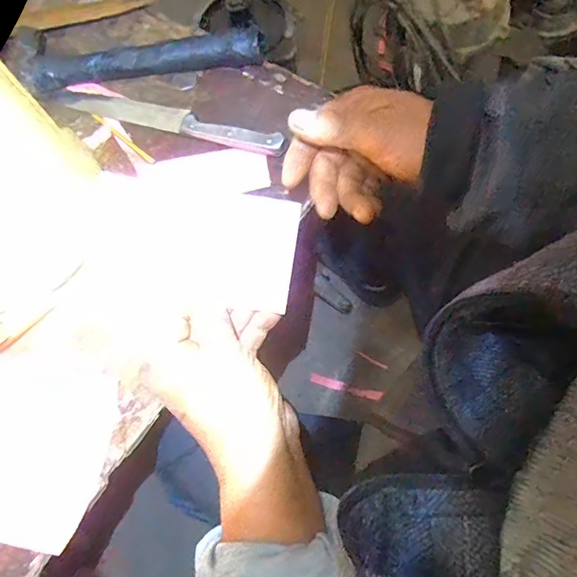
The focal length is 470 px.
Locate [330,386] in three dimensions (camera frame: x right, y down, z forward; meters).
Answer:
(0.091, 0.210, 1.004)

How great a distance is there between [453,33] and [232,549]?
2.885ft

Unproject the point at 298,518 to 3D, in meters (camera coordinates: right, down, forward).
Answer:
(0.006, 0.138, 0.281)

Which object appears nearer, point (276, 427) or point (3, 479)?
point (276, 427)

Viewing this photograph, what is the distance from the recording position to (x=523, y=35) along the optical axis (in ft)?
3.45

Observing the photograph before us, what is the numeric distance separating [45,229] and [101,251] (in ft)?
0.22

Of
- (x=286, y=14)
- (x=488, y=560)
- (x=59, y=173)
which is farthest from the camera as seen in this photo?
(x=286, y=14)

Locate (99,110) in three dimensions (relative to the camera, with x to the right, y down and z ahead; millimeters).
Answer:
(-216, -203, 534)

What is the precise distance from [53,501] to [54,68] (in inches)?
17.69

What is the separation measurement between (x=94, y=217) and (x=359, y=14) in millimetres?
806

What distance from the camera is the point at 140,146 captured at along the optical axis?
20.10 inches

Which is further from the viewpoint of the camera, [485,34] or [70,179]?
[485,34]

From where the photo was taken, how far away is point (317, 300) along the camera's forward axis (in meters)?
1.04

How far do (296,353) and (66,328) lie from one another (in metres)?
0.63

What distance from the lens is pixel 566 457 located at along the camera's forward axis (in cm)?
23.8

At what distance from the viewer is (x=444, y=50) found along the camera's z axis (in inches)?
32.75

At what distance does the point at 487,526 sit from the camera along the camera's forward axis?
0.23 metres

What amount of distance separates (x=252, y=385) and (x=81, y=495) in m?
0.22

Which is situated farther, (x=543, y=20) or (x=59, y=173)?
(x=543, y=20)

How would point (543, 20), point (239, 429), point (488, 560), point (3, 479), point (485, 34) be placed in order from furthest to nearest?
point (543, 20)
point (485, 34)
point (3, 479)
point (239, 429)
point (488, 560)

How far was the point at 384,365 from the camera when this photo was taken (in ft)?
3.32

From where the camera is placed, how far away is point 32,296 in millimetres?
458

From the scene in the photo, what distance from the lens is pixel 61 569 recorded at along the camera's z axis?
0.90 metres
